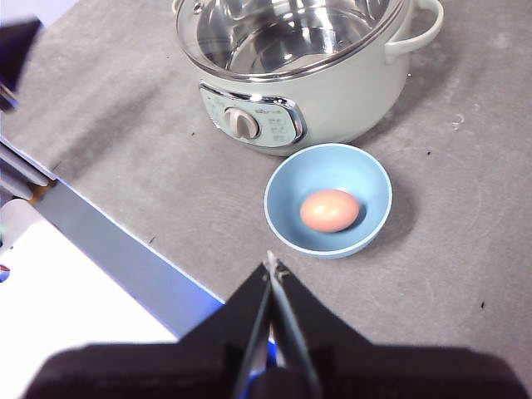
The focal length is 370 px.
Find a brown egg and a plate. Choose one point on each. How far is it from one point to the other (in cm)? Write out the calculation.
Brown egg: pixel (330, 210), depth ≈ 36.5 cm
Plate: pixel (282, 179), depth ≈ 38.2 cm
Gap in the image plane ≈ 5.6 cm
Depth gap = 38.2 − 36.5 = 1.7 cm
Total distance = √(gap in the image plane² + depth gap²) = √(5.6² + 1.7²) = 5.9 cm
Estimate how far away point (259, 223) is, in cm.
42.1
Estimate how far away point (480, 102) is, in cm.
42.5
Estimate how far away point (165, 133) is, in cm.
52.7
